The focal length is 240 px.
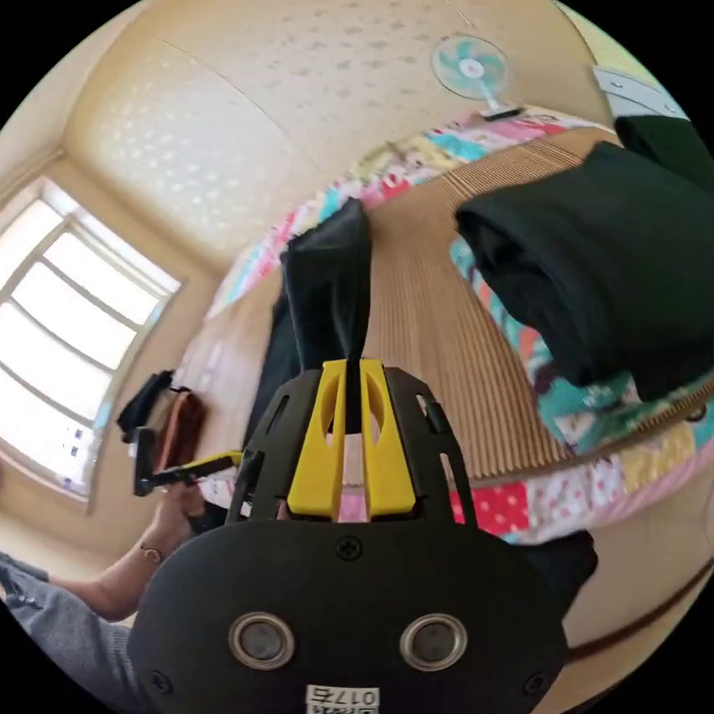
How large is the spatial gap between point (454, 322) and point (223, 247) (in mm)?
2364

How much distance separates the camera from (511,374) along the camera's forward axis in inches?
11.72

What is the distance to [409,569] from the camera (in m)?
0.038

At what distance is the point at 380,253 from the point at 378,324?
0.901ft

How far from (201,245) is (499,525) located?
9.116ft

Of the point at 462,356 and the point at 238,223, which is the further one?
the point at 238,223

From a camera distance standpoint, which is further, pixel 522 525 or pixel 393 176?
pixel 393 176

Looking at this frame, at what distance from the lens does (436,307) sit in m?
0.440

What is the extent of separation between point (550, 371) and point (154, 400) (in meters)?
1.347

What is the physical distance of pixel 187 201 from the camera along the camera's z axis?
151.4 centimetres

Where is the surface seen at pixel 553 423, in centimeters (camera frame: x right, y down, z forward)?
(21.7, 7.1, 20.1)

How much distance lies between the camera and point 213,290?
2.188 m

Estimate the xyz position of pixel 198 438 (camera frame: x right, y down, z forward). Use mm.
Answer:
(-578, 292, 716)

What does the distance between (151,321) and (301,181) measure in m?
1.758

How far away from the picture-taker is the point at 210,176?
4.475 ft

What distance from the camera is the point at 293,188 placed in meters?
1.508

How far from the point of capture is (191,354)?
52.62 inches

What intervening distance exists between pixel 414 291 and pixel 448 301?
8.8 cm

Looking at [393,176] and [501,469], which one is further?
[393,176]

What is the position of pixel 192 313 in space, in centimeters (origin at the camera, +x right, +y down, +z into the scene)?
(-158.7, -43.3, 194.6)

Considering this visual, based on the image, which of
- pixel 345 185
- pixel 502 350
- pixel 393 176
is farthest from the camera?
pixel 345 185

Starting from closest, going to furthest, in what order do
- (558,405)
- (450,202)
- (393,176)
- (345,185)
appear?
1. (558,405)
2. (450,202)
3. (393,176)
4. (345,185)

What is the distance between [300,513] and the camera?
56 mm
